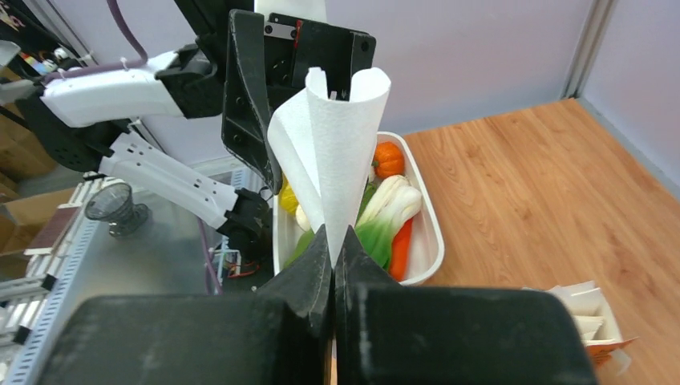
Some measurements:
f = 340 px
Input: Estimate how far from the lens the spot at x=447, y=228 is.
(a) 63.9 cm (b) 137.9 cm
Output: (a) 63.9 cm
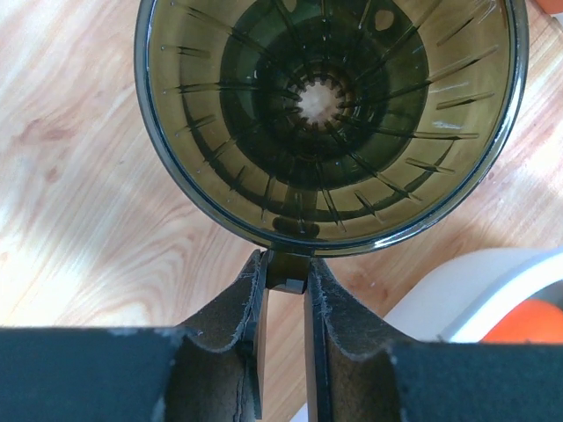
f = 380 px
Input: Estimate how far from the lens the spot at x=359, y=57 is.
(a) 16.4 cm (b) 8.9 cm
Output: (a) 16.4 cm
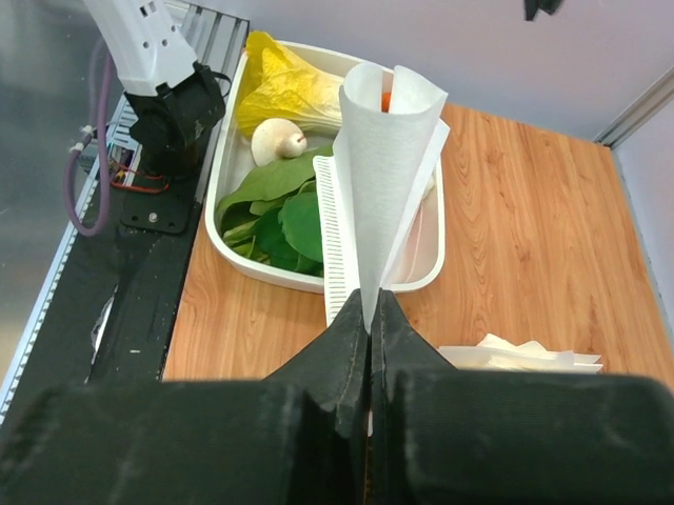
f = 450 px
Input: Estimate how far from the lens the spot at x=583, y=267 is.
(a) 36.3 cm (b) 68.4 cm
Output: (b) 68.4 cm
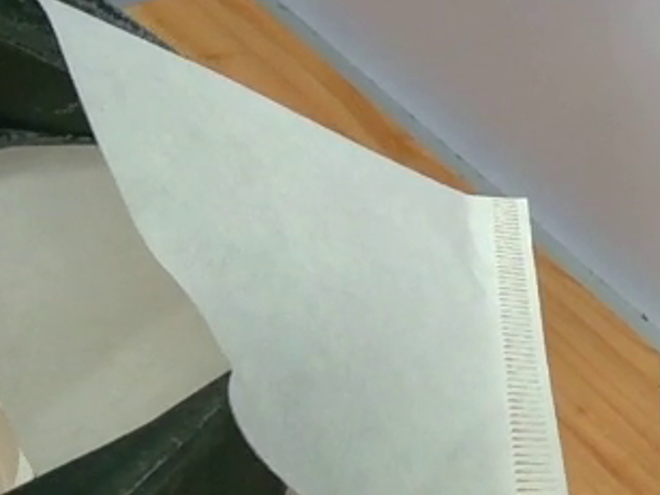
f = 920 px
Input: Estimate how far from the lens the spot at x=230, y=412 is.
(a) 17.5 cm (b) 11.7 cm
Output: (b) 11.7 cm
